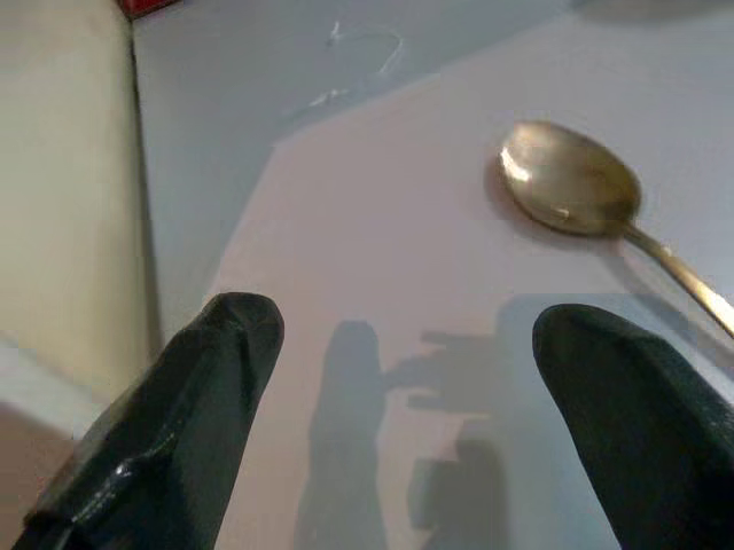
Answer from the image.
(1) Compute the depth of pixel (469, 57) in camera coordinates. Round it.
Solution: About 24 cm
(2) Compute the depth of pixel (220, 376) in camera coordinates. Round it.
Solution: About 7 cm
(3) Compute the depth of pixel (376, 138) in camera coordinates. Round it.
Solution: About 22 cm
(4) Compute the depth of pixel (256, 346) in camera coordinates. Round it.
Solution: About 9 cm
